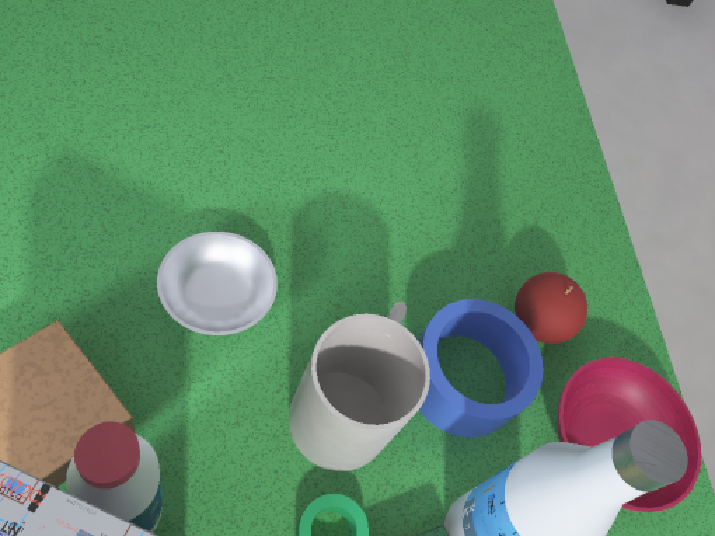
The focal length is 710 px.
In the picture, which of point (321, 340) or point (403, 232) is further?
point (403, 232)

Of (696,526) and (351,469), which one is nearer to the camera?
(351,469)

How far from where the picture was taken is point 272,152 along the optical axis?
0.656m

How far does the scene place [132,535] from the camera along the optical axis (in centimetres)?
30.9

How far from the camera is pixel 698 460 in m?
0.555

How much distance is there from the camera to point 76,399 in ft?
1.565

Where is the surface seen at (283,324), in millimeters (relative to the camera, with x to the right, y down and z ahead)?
(-59, 46, 575)

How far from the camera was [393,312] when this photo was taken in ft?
1.632

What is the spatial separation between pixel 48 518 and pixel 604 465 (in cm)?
25.6

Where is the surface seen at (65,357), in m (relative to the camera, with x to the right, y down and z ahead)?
(-0.197, 0.060, 0.489)

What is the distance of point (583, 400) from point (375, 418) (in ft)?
0.599

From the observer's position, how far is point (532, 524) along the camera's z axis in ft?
1.309

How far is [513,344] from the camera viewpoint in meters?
0.572

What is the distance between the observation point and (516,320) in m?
0.568

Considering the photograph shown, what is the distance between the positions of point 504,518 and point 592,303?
0.285 m

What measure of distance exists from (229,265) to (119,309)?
90 millimetres
